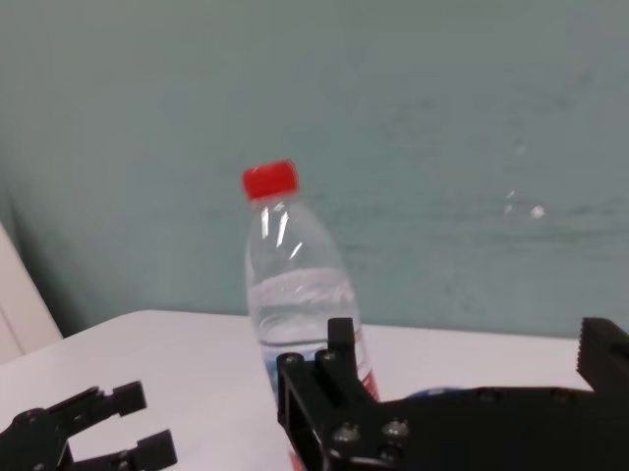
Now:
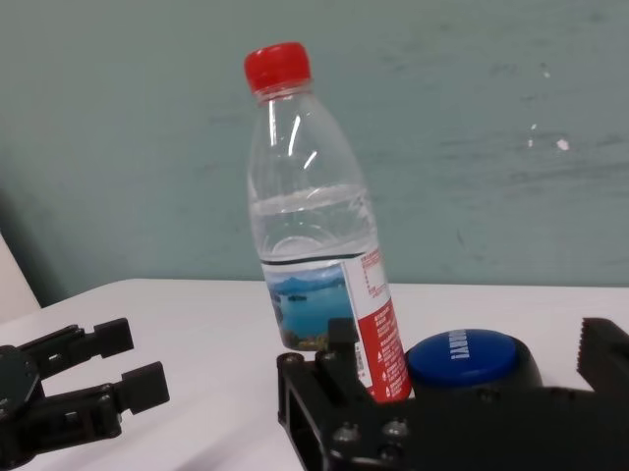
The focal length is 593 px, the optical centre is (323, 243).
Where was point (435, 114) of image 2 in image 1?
[425, 176]
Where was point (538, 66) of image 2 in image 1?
[514, 139]
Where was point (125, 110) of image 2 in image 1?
[143, 156]
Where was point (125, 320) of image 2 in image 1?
[139, 383]
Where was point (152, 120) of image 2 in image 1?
[168, 166]
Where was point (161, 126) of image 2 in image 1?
[176, 172]
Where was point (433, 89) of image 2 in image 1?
[423, 154]
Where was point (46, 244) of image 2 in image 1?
[66, 275]
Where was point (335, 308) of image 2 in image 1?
hidden
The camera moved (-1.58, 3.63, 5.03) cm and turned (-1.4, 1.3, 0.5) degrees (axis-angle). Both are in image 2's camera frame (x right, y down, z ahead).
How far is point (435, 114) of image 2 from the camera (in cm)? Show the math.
Same point in image 1: (425, 176)
Lens distortion: small
With the camera's turn undone = (425, 176) rotated by (1.4, -1.3, -0.5) degrees = (411, 161)
Disparity in y = 161 - 114 = 47 px
Pixels from centre = 161 - 243 = -82 px
Depth = (focal length * move down - pixels from centre * move ahead) / disparity = (593 * 3.63 - (-82) * 5.03) / 47 = (2152.59 - (-412.46)) / 47 = 2565.05 / 47 = 54.6 cm
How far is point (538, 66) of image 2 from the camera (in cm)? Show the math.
Same point in image 1: (514, 139)
Lens distortion: small
With the camera's turn undone = (514, 139) rotated by (1.4, -1.3, -0.5) degrees = (499, 123)
Disparity in y = 123 - 66 = 57 px
Pixels from centre = 123 - 243 = -120 px
Depth = (focal length * move down - pixels from centre * move ahead) / disparity = (593 * 3.63 - (-120) * 5.03) / 57 = (2152.59 - (-603.6)) / 57 = 2756.19 / 57 = 48.4 cm
